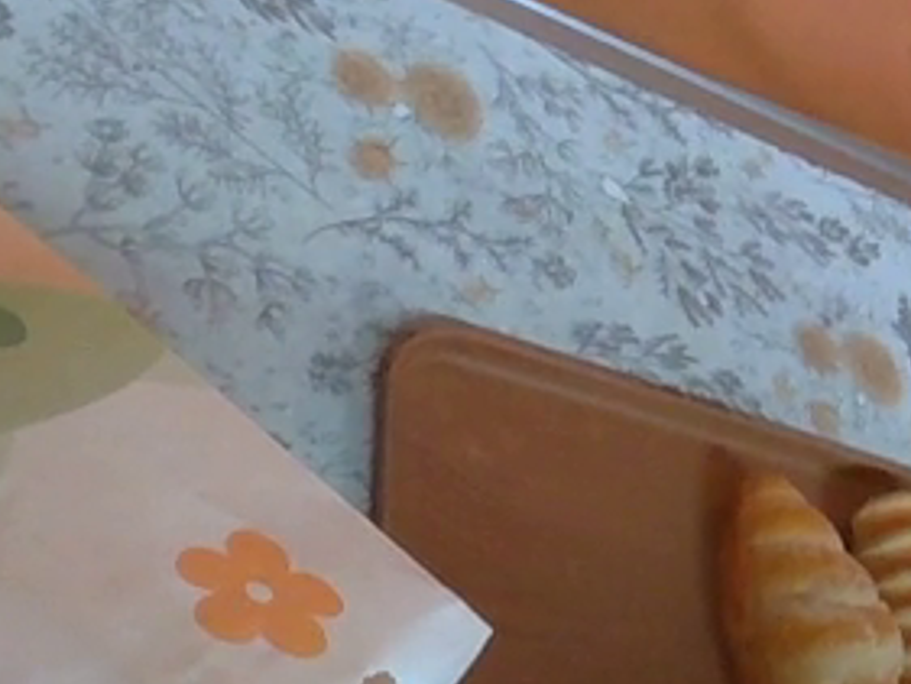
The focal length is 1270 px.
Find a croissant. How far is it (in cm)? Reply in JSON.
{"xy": [815, 646], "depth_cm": 46.5}
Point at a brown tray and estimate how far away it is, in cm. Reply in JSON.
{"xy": [556, 484], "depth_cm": 48.3}
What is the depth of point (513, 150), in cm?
55.5
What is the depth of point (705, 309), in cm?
57.9
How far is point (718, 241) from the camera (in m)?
0.61
